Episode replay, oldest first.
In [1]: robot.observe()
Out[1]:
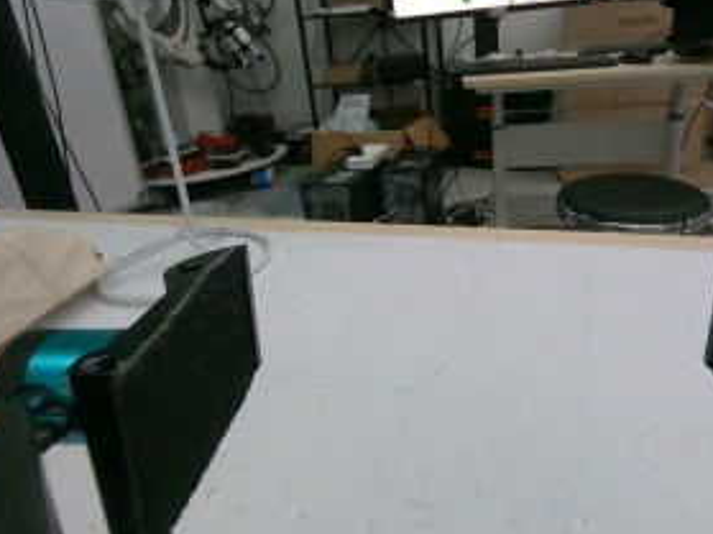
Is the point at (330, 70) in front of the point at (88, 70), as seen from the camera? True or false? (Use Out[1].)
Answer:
False.
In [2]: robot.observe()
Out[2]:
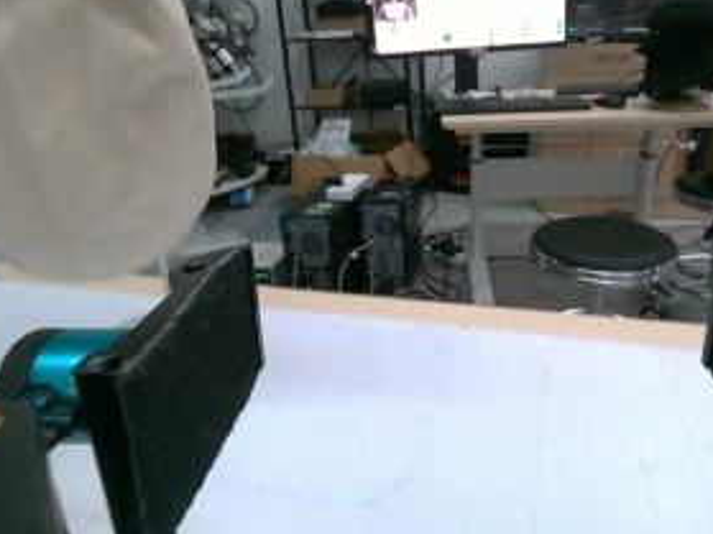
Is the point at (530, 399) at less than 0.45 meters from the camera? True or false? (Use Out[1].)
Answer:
True.
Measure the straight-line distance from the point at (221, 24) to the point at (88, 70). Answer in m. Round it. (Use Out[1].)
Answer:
0.8
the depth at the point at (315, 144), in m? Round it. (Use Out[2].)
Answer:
2.9
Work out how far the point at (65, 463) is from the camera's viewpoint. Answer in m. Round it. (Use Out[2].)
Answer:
0.4
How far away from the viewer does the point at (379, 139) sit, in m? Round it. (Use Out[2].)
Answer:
2.9
